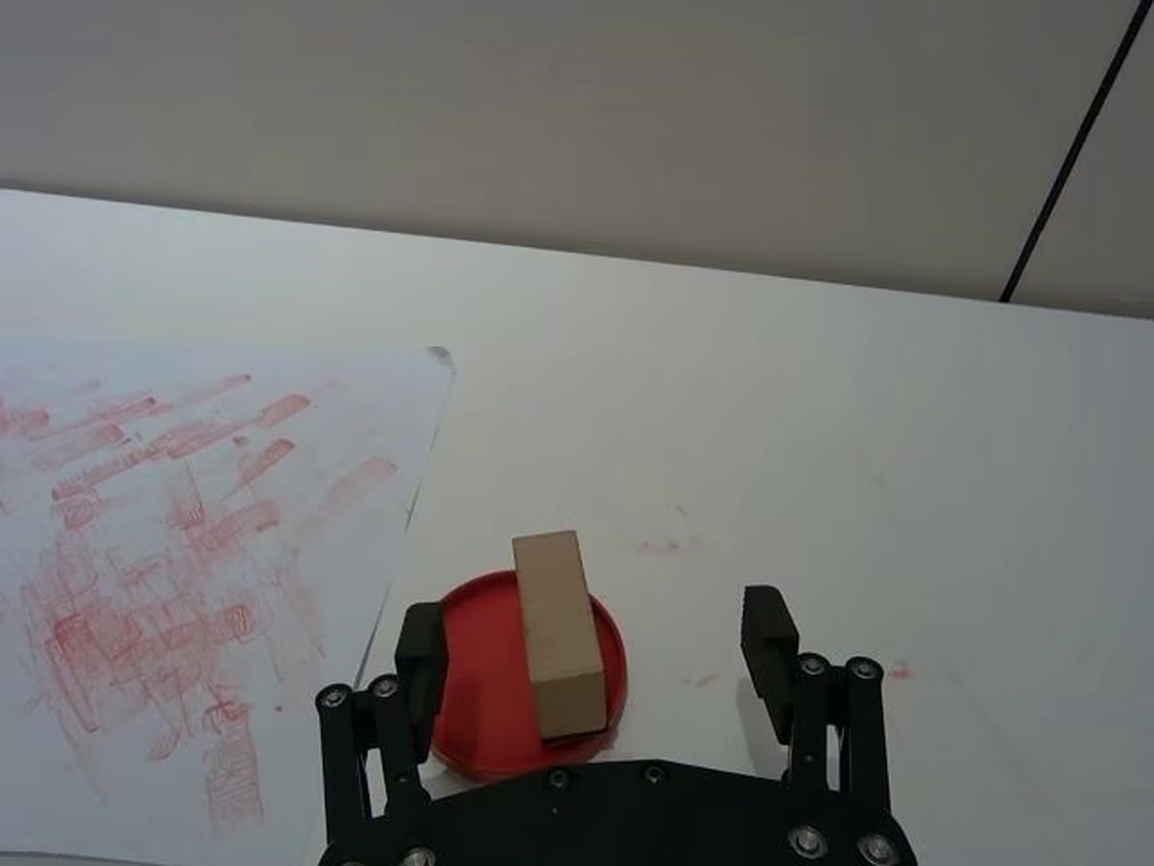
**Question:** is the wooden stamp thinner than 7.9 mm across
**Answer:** No

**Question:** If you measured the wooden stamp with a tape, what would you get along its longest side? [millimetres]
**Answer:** ~54 mm

